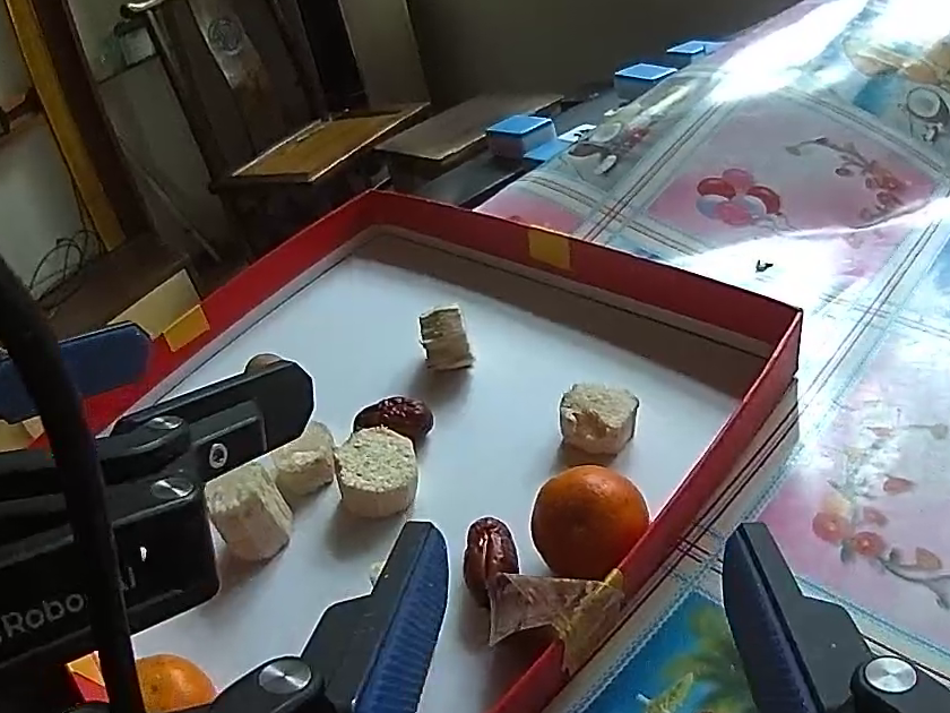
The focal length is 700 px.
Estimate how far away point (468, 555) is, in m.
0.201
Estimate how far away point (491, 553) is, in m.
0.196
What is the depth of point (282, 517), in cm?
23.1
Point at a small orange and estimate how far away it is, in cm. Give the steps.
Location: (590, 514)
Edge pixels: (548, 564), (621, 475)
Apparent size = √((621 - 548)² + (564 - 475)²) = 115 px
Actual size ≈ 3.3 cm
Distance from the camera = focal length · actual size / apparent size = 700 · 3.3 / 115 = 20.1 cm
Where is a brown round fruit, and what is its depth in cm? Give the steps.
Location: (396, 412)
Edge pixels: (363, 409), (433, 424)
Apparent size = √((433 - 363)² + (424 - 409)²) = 72 px
Actual size ≈ 2.7 cm
Distance from the camera = focal length · actual size / apparent size = 700 · 2.7 / 72 = 26.3 cm
